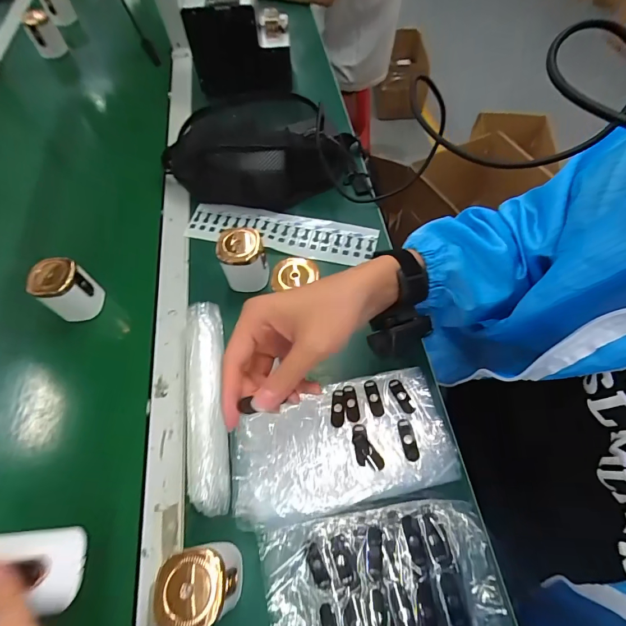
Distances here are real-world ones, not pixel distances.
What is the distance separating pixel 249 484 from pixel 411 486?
15.8cm

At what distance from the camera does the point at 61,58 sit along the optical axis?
0.883 metres

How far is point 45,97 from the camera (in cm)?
91.0

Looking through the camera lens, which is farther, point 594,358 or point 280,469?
point 280,469

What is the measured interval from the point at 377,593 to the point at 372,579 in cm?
1.1

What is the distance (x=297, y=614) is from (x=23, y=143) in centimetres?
114.1

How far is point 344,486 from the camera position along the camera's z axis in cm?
35.3

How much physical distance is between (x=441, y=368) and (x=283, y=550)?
305 millimetres

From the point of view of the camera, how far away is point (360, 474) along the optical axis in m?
0.357

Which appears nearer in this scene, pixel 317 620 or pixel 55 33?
pixel 317 620

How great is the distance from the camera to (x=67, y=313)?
477mm

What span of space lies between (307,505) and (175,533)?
0.460ft

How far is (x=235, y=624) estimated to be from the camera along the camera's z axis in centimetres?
33.4

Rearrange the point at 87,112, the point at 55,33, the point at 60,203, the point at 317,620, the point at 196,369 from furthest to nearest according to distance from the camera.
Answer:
the point at 87,112
the point at 55,33
the point at 60,203
the point at 196,369
the point at 317,620

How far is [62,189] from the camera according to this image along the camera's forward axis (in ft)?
2.272

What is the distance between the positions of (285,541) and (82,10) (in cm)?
158.2

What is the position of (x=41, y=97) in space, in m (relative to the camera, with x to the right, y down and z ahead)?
(-0.679, -0.538, 0.905)

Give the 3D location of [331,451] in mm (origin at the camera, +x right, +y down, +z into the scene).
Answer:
(19, 141, 368)

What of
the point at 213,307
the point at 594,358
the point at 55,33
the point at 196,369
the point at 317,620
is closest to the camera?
the point at 594,358

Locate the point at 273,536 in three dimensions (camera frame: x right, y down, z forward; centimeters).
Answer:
(-3.8, 21.3, 34.5)

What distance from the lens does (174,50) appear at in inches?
33.70

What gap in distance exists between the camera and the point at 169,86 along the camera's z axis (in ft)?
2.614

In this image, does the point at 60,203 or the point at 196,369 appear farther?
the point at 60,203
